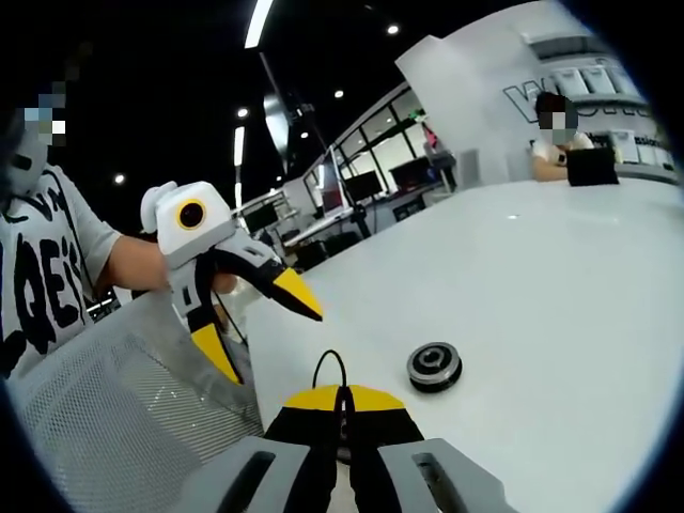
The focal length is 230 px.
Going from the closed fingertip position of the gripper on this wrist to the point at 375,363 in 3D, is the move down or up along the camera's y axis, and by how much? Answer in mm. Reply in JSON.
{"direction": "down", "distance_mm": 27}

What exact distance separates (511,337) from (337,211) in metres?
0.75

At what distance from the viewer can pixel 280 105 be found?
521 millimetres

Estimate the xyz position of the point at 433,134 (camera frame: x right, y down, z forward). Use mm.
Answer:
(990, -1533, 2025)

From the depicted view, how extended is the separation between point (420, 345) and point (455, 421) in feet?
0.31

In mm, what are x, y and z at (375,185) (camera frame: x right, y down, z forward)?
(384, -1056, 2588)

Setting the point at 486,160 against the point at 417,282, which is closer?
the point at 417,282

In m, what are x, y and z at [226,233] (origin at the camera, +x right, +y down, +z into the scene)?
(-0.115, -0.038, 0.198)

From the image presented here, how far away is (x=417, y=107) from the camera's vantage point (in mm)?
2539

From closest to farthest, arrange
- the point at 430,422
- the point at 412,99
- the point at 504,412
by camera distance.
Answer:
the point at 504,412
the point at 430,422
the point at 412,99

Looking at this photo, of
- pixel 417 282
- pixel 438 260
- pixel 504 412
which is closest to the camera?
pixel 504 412

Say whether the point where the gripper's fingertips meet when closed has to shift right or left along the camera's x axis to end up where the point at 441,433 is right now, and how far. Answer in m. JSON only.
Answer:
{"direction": "right", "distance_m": 0.060}

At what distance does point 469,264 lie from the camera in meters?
0.31

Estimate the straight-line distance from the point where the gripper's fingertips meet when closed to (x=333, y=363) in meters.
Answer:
0.11

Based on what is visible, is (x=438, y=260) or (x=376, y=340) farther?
(x=438, y=260)

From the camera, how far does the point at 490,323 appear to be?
18.2 centimetres

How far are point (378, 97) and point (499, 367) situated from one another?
3.65 metres

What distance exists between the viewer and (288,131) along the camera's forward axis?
22.46 inches

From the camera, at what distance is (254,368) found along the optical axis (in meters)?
0.28

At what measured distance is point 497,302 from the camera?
201mm

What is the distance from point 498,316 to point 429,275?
0.16 meters

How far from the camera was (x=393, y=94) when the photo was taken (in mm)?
2445

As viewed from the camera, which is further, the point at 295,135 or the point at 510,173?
the point at 510,173

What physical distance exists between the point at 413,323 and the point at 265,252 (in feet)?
0.56

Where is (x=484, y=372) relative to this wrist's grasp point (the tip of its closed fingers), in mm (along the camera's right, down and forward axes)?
(104, 15, 12)

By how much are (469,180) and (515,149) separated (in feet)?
2.63

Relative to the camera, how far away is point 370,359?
215mm
